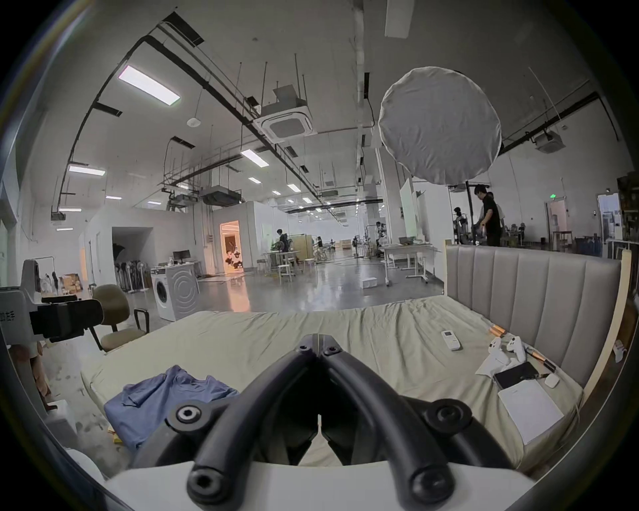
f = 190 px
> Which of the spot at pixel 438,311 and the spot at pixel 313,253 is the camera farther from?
The spot at pixel 313,253 is more distant.
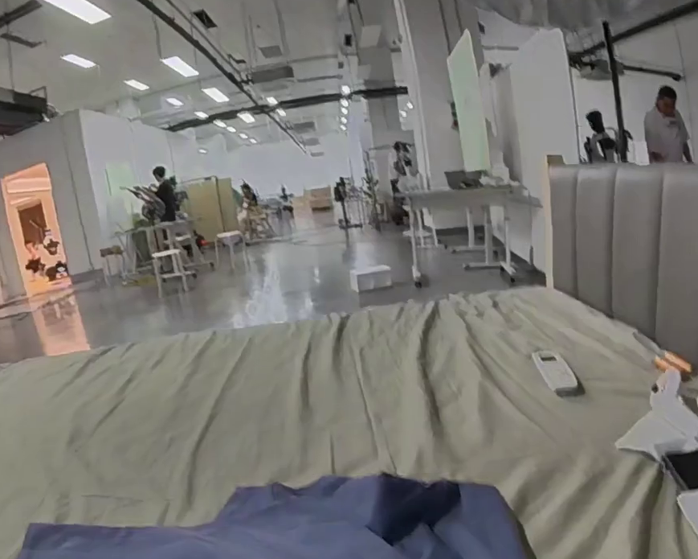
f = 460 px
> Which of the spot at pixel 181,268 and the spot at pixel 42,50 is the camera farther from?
The spot at pixel 42,50 is more distant.
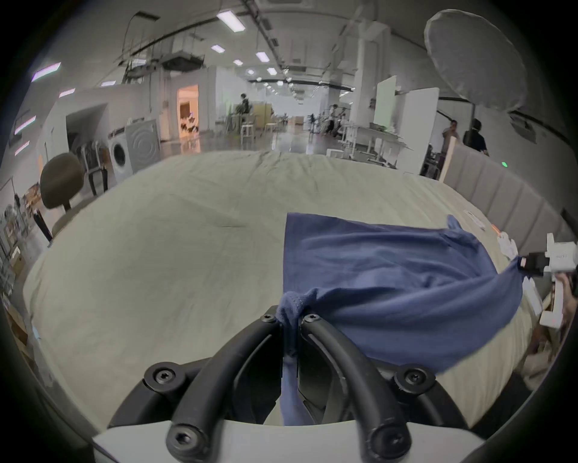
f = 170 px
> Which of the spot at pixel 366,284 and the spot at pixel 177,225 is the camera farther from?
The spot at pixel 177,225 is more distant.
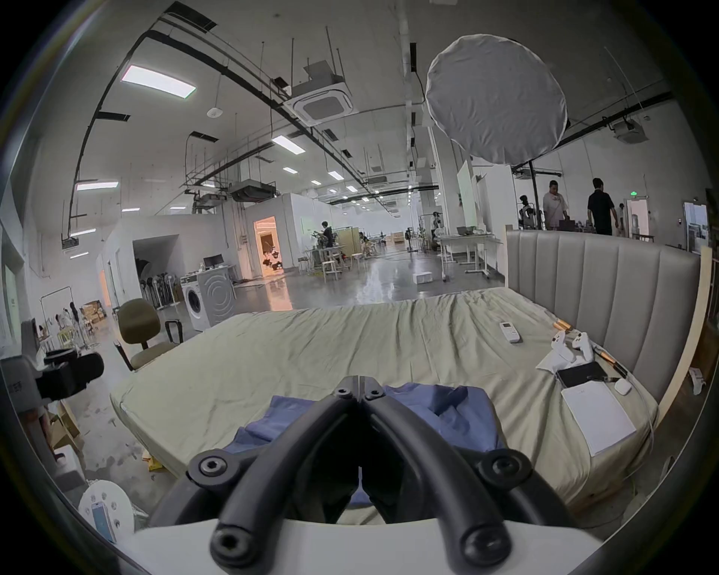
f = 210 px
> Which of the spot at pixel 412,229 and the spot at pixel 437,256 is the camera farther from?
The spot at pixel 412,229 is more distant.
